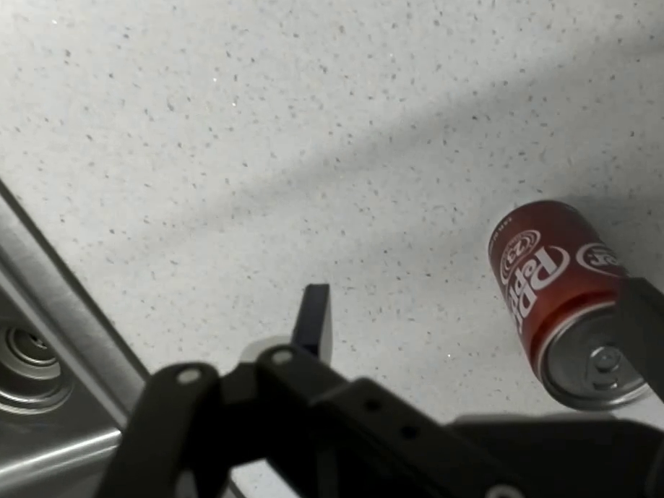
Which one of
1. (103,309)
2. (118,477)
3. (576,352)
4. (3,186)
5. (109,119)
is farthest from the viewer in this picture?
(103,309)

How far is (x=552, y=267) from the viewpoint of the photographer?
0.725ft

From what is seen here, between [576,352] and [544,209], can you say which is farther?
[544,209]

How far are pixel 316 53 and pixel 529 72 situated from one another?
0.343 feet

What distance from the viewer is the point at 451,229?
29.3 centimetres

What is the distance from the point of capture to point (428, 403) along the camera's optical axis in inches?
13.84

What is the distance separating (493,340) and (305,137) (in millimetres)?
170

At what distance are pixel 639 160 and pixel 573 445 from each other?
232mm

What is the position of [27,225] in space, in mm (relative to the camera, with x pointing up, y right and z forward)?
(13, -171, 312)

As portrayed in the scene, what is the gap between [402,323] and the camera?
32.3 centimetres

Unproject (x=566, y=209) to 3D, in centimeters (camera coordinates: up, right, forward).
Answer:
(2.0, 12.2, 26.7)

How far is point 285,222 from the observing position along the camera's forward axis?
0.980 feet

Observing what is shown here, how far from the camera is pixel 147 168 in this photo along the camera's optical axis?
0.953 ft

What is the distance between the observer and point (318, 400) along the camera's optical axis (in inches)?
3.72

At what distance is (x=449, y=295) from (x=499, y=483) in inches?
9.73

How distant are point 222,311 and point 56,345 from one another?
0.362 feet

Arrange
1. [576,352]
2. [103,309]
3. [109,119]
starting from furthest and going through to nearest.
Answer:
[103,309] > [109,119] > [576,352]

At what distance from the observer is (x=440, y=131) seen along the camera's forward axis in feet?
0.880

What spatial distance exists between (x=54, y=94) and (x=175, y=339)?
0.155m

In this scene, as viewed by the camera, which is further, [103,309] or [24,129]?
[103,309]

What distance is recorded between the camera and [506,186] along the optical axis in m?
0.279

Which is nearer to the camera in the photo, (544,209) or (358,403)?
(358,403)

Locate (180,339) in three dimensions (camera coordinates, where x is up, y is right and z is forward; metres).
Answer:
(-0.057, -0.094, 0.341)
